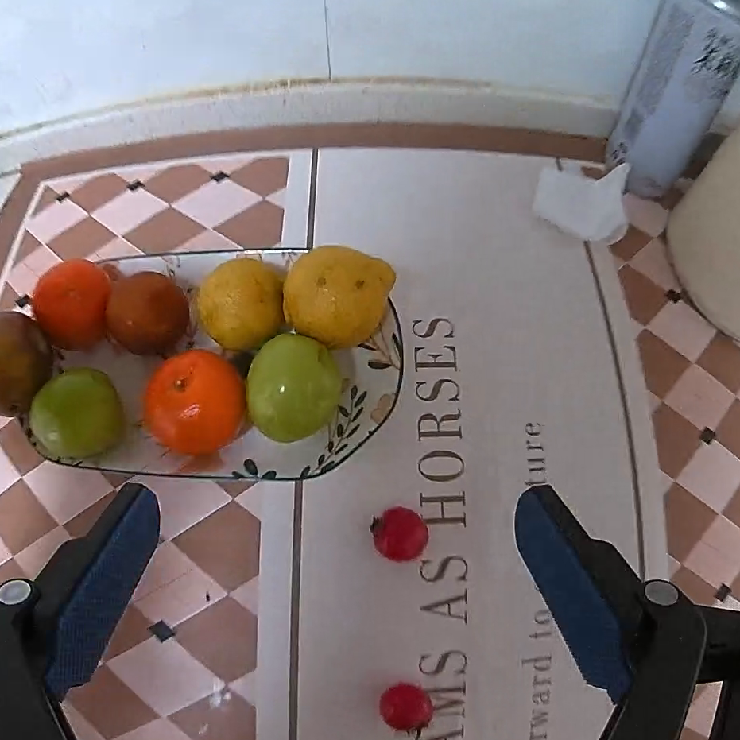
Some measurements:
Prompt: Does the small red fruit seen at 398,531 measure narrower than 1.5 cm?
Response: no

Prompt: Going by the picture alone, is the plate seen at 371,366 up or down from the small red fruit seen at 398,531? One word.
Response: up

